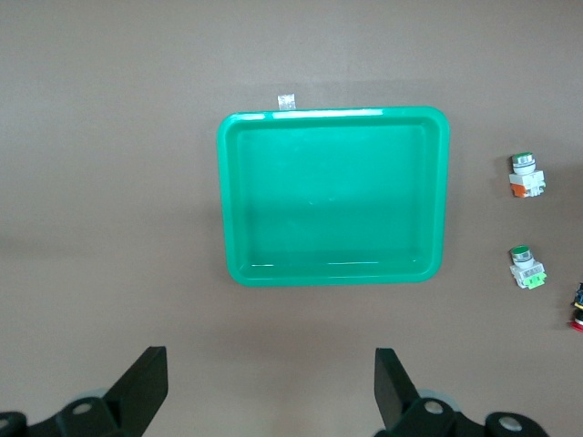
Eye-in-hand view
The picture puts the point at (392,137) at a depth of 52 cm.
From the camera's viewpoint, the closer of the point at (509,66) and the point at (360,380) is the point at (509,66).
The depth at the point at (286,15) is 49 cm.
Along the camera's viewing axis, the point at (425,401) is 11 cm out.
The distance from the camera to the point at (360,330) comes out to 60 cm.
Along the camera's viewing axis, the point at (412,147) is 53 cm out.
